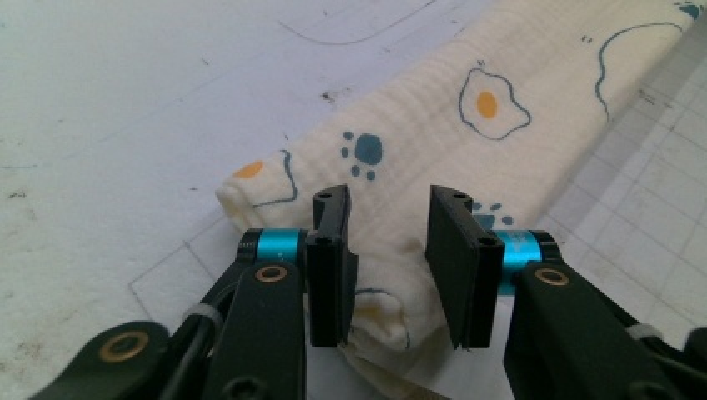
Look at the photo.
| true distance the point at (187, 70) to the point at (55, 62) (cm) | 6 |
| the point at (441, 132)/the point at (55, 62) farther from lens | point at (55, 62) |
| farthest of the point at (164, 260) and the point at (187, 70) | point at (187, 70) |
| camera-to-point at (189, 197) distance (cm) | 12 |
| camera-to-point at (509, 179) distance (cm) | 12 |
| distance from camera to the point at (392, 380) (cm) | 8 |
